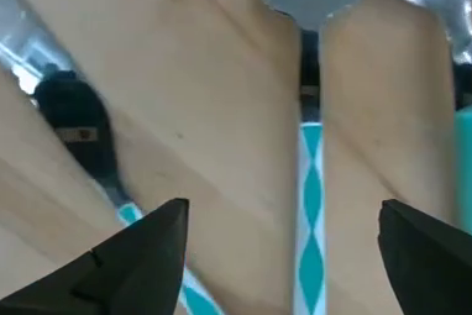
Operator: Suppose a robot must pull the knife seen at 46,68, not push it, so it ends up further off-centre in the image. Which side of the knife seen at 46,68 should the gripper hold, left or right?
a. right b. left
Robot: b
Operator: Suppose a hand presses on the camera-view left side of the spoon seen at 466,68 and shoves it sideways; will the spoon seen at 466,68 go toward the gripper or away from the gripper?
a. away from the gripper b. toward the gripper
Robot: a
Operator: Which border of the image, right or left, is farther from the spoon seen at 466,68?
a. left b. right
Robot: a
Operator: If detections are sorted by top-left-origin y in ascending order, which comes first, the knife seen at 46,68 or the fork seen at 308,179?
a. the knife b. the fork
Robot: a
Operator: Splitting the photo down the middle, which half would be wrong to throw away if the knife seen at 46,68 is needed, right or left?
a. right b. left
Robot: b
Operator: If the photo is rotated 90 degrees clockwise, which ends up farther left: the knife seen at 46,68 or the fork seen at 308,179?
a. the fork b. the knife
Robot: a
